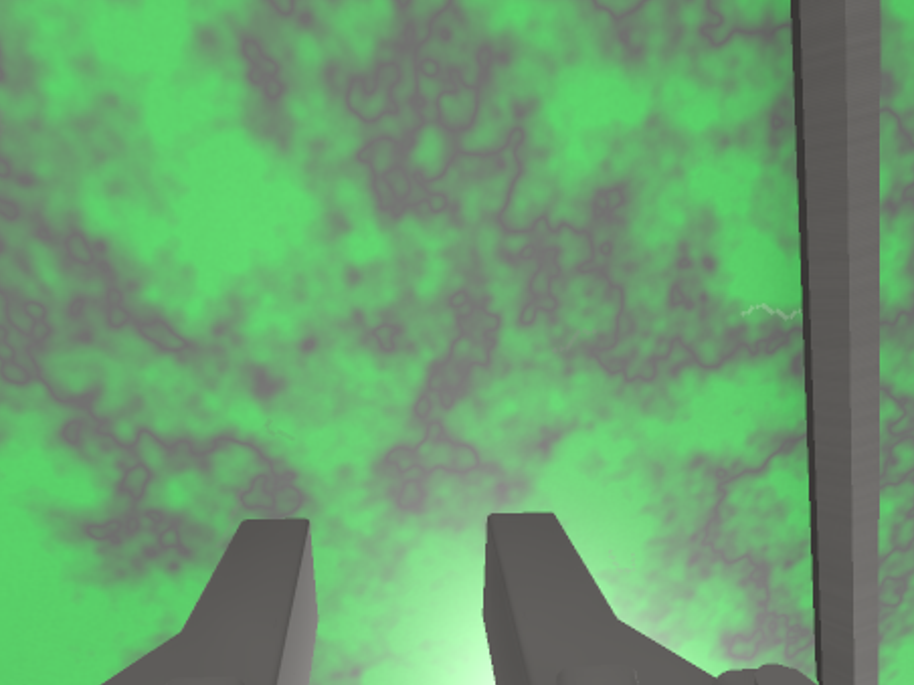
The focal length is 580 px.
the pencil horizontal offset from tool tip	5.5 cm right
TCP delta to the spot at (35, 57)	3.8 cm left, 6.2 cm up and 0.7 cm forward
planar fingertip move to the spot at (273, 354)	1.5 cm left and 2.9 cm up
